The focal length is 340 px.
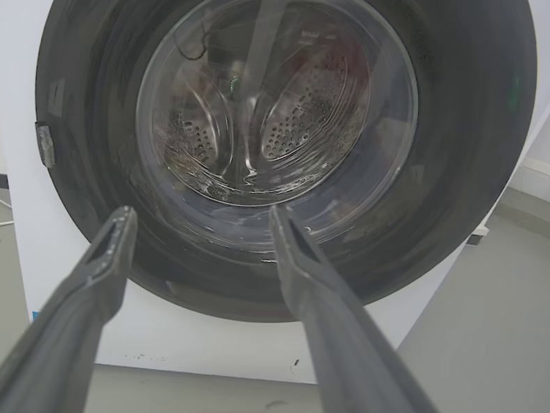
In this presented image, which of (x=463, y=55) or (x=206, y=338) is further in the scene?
(x=206, y=338)

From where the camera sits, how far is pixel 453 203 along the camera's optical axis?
420 millimetres

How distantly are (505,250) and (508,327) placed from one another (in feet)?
1.420

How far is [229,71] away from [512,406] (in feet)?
2.820

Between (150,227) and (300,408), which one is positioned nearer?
(150,227)

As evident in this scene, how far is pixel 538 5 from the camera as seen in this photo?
1.205 feet

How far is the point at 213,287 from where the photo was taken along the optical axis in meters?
0.458

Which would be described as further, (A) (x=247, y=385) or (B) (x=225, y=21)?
(A) (x=247, y=385)

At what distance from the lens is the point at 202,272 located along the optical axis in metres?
0.450

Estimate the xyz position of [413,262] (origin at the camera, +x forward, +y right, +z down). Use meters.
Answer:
(0.453, 0.166, 0.067)

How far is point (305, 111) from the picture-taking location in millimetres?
432

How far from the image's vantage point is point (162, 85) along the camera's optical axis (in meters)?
0.361

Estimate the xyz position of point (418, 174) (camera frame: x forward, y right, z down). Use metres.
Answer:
(0.413, 0.158, -0.036)

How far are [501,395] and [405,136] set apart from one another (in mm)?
688

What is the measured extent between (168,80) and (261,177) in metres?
0.180

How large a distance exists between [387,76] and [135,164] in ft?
0.962

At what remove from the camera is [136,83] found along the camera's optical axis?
1.100ft

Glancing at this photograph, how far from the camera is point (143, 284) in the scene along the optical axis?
43.7cm

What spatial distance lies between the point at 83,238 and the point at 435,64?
0.453 m

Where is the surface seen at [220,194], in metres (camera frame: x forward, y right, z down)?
(0.474, -0.075, -0.017)

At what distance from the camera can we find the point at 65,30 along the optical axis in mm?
277
